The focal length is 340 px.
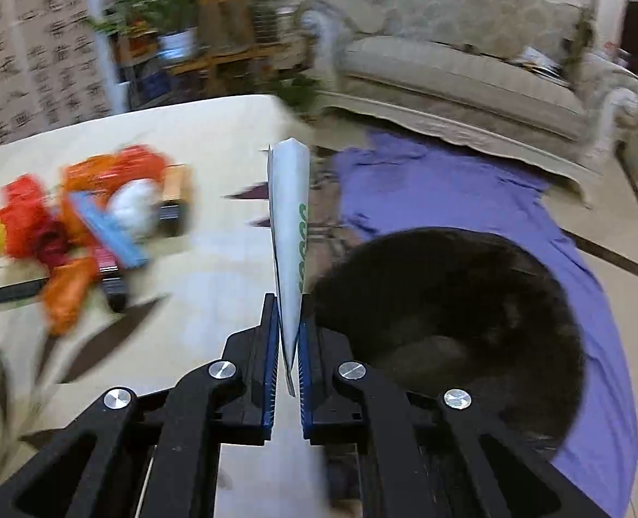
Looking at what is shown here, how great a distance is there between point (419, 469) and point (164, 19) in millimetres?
1604

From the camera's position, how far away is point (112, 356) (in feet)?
0.554

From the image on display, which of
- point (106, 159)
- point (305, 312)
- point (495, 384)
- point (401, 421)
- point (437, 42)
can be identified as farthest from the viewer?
point (437, 42)

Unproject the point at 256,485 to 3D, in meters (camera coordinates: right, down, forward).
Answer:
(-0.026, 0.107, 0.130)

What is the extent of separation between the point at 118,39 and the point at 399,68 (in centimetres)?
129.4

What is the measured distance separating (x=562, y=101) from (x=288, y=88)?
1.323 meters

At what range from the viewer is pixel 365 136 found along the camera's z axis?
1643mm

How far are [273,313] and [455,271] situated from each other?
11.89 inches

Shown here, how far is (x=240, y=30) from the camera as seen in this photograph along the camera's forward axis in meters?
1.238

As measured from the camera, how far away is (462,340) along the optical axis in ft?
1.276

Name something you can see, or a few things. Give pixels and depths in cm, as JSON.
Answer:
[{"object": "white wad", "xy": [135, 206], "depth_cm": 21.6}, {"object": "sofa", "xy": [462, 87], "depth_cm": 128.0}, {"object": "purple cloth", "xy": [452, 192], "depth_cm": 131.7}, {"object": "black-lined trash bin", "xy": [452, 323], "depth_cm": 39.2}, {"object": "blue strip", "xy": [106, 227], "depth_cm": 20.6}]

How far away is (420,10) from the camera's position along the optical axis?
1591 millimetres

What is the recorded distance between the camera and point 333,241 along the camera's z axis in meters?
1.116

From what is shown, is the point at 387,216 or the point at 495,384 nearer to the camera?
the point at 495,384

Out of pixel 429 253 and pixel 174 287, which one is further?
pixel 429 253

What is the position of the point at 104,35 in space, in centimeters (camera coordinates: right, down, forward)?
(-78.0, -81.0, 84.6)

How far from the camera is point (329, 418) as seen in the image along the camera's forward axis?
0.071 metres

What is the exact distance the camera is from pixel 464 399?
71mm
